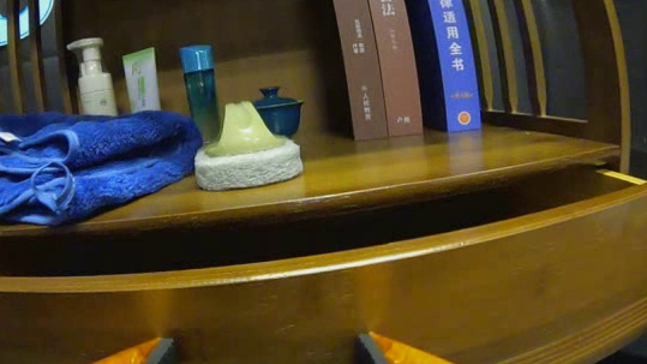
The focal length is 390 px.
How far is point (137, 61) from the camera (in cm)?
44.3
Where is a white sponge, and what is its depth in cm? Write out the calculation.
Pixel: (247, 165)
Edges: (200, 149), (292, 140)
Apparent size = sqrt((292 - 200)**2 + (149 - 140)**2) = 92 px
Real size ~ 6.5 cm
Depth = focal length * real size / apparent size = 390 * 6.5 / 92 = 27.6 cm
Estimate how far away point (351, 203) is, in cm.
21.3
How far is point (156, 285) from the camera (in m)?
0.14
